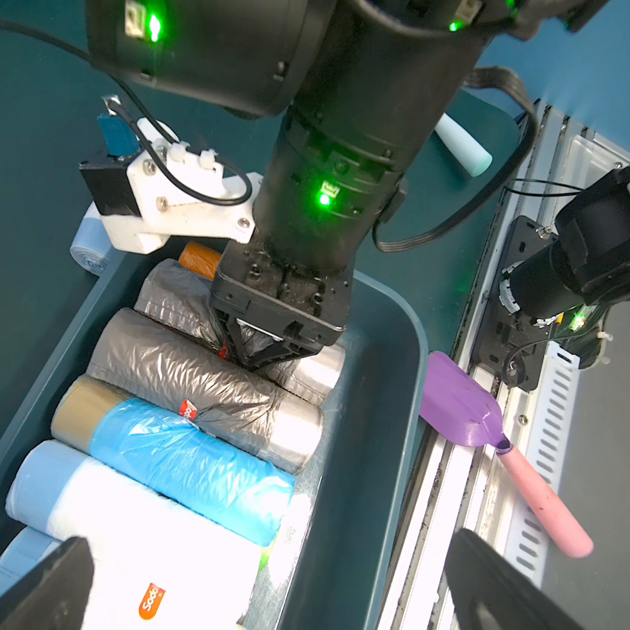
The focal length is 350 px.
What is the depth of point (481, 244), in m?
0.425
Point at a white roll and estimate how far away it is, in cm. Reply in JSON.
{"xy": [158, 549], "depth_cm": 20.1}
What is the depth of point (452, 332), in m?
0.385
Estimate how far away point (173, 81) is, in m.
0.119
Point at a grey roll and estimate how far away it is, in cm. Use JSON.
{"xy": [144, 357], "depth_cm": 21.9}
